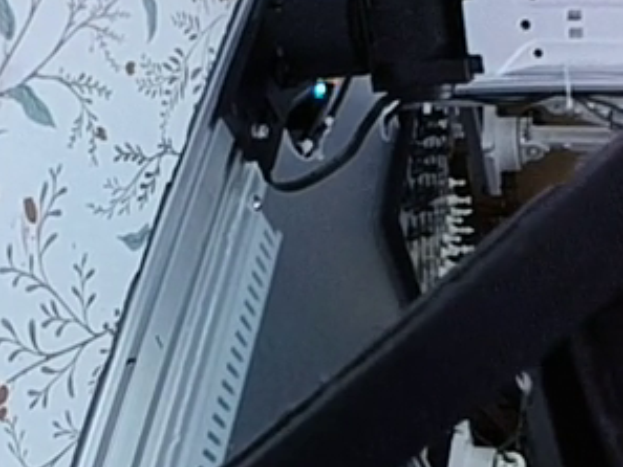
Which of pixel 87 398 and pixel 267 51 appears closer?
pixel 87 398

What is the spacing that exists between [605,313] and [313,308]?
1.645 ft

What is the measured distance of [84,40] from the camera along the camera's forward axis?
311mm

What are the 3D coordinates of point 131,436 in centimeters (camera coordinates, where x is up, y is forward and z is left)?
(-9.9, 33.2, 8.8)

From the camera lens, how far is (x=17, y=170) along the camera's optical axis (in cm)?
26.9

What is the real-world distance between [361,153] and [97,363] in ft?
1.405

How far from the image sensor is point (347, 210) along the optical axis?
641mm

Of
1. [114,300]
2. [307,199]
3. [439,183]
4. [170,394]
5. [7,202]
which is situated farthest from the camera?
[439,183]

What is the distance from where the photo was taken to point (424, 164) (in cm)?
86.6

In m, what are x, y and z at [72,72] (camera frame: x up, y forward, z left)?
(0.074, 0.302, 0.104)

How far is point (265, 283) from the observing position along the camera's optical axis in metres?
0.478

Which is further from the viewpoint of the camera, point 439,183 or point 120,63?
point 439,183

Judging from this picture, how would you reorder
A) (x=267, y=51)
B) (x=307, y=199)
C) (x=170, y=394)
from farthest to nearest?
(x=307, y=199) → (x=267, y=51) → (x=170, y=394)

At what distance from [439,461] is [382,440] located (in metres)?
1.002

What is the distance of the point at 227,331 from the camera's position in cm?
42.8

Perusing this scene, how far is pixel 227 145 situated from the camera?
439 millimetres

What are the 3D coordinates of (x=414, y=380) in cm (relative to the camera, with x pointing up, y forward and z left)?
(-1.4, 6.7, -1.0)

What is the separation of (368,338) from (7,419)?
0.474 m

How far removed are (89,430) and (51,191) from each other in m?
0.109

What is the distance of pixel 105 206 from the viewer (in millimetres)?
323

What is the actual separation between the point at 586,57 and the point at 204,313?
0.267 meters

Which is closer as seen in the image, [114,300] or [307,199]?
[114,300]

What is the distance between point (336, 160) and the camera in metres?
0.612
